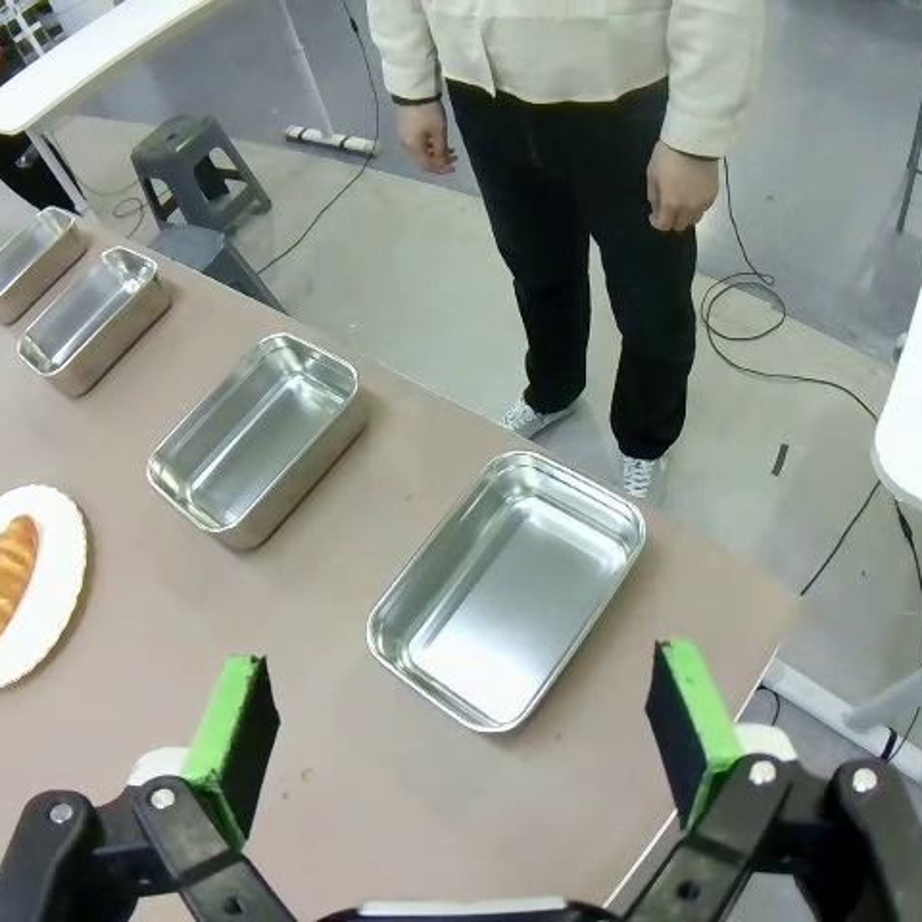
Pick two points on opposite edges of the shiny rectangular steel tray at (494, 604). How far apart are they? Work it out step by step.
Actual span ≈ 18.9 cm
Edge pixels: (427, 696), (586, 479)
Span in the image = sqrt((586 - 427)^2 + (696 - 479)^2) = 269 px
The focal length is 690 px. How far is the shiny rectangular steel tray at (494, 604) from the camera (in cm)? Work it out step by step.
Distance from the camera = focal length * actual span / span in the image = 690 * 18.9 / 269 = 48.5 cm
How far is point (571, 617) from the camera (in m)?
0.487
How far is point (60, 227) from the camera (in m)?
0.902
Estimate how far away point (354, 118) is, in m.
2.576
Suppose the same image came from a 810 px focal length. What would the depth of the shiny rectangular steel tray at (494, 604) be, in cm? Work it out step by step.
Distance from the camera = focal length * actual span / span in the image = 810 * 18.9 / 269 = 56.9 cm
